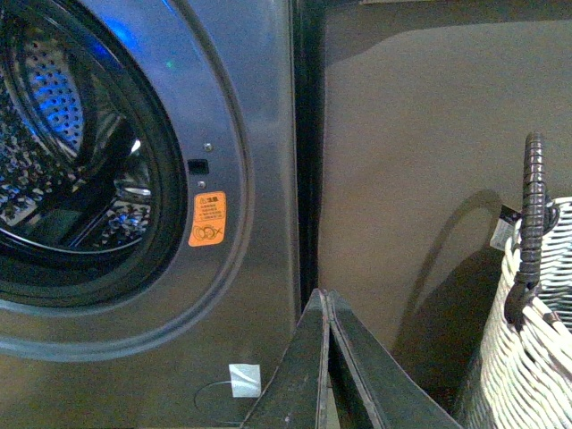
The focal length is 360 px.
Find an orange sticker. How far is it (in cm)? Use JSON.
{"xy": [209, 219], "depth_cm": 35.5}
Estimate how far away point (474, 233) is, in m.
0.38
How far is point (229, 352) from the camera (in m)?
0.45
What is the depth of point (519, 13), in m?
0.27
